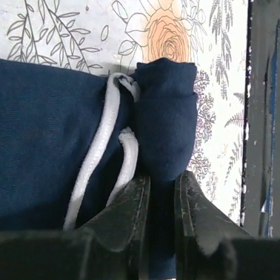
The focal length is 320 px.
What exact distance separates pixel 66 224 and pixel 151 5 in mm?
108

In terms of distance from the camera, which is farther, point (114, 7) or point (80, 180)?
point (114, 7)

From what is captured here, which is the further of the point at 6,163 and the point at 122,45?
the point at 122,45

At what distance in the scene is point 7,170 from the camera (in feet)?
0.328

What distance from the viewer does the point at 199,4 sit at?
7.49 inches

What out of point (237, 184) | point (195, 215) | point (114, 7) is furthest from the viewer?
point (237, 184)

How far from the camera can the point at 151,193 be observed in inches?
4.77

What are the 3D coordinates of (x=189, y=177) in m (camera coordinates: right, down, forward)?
(0.020, 0.015, 0.126)

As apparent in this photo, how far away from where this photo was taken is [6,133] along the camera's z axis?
9.9cm

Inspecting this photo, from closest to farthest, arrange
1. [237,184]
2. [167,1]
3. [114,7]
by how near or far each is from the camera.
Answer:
[114,7] < [167,1] < [237,184]

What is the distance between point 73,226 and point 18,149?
0.112 ft

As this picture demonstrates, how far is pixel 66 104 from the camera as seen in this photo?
4.50 inches

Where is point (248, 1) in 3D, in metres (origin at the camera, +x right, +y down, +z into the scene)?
(0.087, -0.111, 0.247)

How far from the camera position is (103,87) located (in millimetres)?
129

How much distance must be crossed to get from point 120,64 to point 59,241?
117 millimetres

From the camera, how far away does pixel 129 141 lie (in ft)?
0.428

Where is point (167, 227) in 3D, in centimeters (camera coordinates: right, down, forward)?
(1.1, 3.3, 12.1)

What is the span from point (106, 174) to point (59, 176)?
20mm

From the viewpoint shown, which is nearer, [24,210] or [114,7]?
[24,210]

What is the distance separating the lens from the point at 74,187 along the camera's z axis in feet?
0.384

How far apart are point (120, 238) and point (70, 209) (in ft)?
0.158

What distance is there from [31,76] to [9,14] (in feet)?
0.066

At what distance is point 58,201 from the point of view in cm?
11.5
